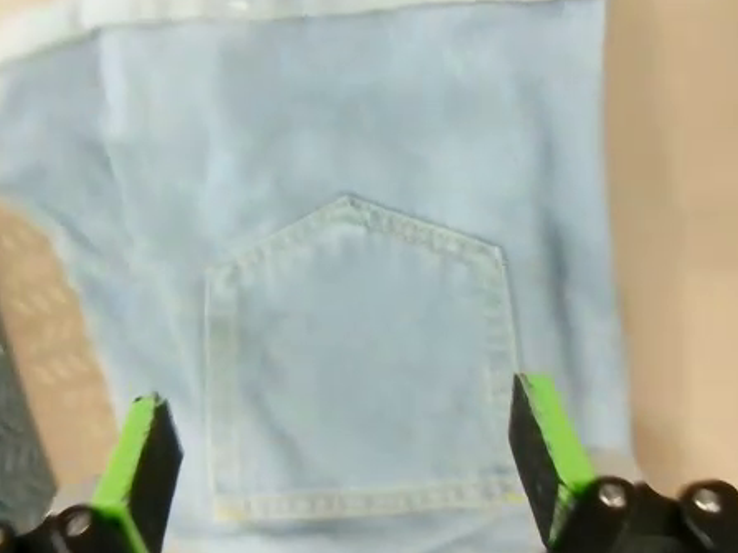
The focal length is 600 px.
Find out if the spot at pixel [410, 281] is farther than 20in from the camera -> no
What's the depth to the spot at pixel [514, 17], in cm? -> 19.8
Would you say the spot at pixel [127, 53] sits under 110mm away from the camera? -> no
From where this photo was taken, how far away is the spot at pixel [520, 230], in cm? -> 21.0
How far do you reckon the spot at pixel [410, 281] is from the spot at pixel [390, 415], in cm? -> 5.2
